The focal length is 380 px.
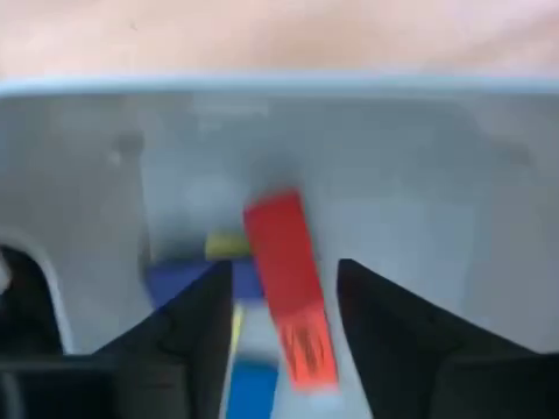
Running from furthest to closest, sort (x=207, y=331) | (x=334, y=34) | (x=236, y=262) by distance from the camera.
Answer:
1. (x=236, y=262)
2. (x=334, y=34)
3. (x=207, y=331)

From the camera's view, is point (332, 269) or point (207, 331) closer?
point (207, 331)

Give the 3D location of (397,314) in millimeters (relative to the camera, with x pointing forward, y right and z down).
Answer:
(73, 22, 20)

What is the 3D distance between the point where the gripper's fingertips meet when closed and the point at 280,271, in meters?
0.030

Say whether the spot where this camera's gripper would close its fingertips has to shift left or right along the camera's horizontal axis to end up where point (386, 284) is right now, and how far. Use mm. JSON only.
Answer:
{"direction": "right", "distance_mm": 22}

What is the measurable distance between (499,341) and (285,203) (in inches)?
3.28

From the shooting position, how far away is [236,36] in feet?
0.407

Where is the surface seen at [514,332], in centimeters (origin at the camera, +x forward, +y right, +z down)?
(16.0, 9.6, 5.0)

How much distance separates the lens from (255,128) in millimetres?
134

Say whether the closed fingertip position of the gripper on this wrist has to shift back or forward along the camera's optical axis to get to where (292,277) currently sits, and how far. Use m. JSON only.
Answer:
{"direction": "forward", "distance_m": 0.032}

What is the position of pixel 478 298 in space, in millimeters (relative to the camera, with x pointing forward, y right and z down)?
(155, 79, 36)

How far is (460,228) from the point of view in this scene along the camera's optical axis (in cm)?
14.5

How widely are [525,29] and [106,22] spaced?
0.440 feet

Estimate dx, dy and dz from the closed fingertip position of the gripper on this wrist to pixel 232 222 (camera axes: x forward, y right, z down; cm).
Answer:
(3.8, -2.1, -1.5)

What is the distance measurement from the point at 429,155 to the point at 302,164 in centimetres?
4.4

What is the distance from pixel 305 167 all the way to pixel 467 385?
0.312ft

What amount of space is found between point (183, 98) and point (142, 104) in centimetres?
1.5

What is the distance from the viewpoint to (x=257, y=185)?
142 millimetres

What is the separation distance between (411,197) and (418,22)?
5.8 centimetres

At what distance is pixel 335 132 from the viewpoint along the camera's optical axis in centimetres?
13.4

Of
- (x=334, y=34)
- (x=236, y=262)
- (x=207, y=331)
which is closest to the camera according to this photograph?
(x=207, y=331)

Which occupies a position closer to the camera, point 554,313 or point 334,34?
point 334,34

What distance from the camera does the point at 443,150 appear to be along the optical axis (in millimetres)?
135

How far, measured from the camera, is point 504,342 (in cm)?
6.4

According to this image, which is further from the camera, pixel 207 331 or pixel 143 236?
pixel 143 236

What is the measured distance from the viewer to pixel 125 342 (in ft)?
0.193

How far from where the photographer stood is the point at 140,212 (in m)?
0.147
